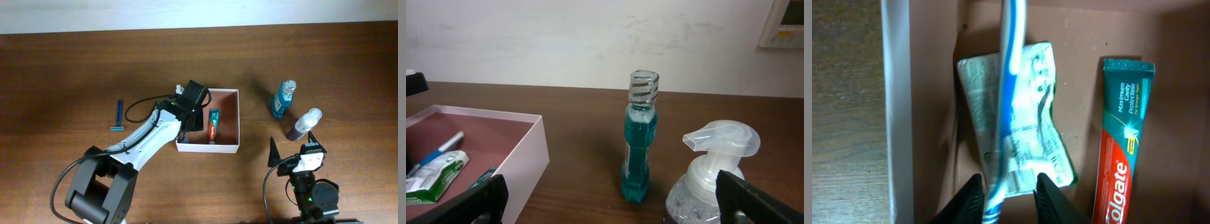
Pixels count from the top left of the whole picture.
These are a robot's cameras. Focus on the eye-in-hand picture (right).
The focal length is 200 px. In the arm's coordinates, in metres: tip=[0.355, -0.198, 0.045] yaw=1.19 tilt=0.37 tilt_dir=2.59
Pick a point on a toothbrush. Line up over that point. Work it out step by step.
Toothbrush: at (1010, 74)
Going straight down, the gripper lands at: (1007, 169)
Offset right in the picture ≈ 0.001 m
Offset up in the picture ≈ 0.052 m
Picture right, in the arm's axes = (cos(yaw), sin(yaw)) = (cos(1.19), sin(1.19)) = (0.372, 0.928)
Picture up, in the arm's axes = (-sin(yaw), cos(yaw)) = (-0.928, 0.372)
Move = offset right × picture right + offset up × picture up = 0.001 × (0.372, 0.928) + 0.052 × (-0.928, 0.372) = (-0.048, 0.020) m
Target = tip + move = (0.355, -0.198) + (-0.048, 0.020) = (0.307, -0.178) m
Length of the move = √((-0.048)² + 0.020²) = 0.052 m
Lined up before moving (within 0.02 m)? 0.052 ≥ 0.02, so no
